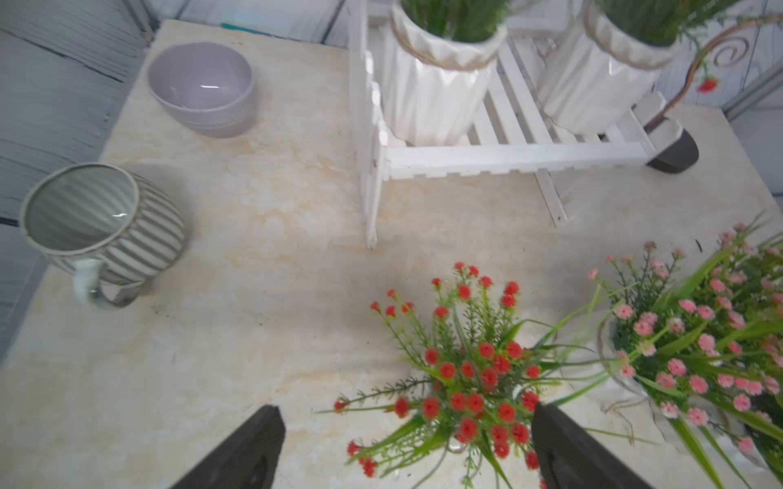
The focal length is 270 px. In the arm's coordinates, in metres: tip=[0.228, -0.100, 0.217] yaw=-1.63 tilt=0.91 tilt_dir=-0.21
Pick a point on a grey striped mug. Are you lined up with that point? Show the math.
Grey striped mug: at (99, 219)
Going straight down, the gripper lands at: (362, 396)
Gap right in the image: about -0.274 m
Gap up in the image: about 0.154 m
Image right, in the arm's axes = (cos(yaw), sin(yaw)) = (cos(-1.63), sin(-1.63)) = (-0.059, -0.998)
Image up, in the arm's axes = (-sin(yaw), cos(yaw)) = (0.998, -0.059)
Move = gap right * image right + gap up * image up = -0.274 * (-0.059, -0.998) + 0.154 * (0.998, -0.059) = (0.170, 0.264) m
Target = tip + move = (0.228, -0.100) + (0.170, 0.264) = (0.398, 0.164) m
Length of the move = sqrt(0.170^2 + 0.264^2) = 0.314 m
Lined up (within 0.02 m)? 0.314 >= 0.02, so no
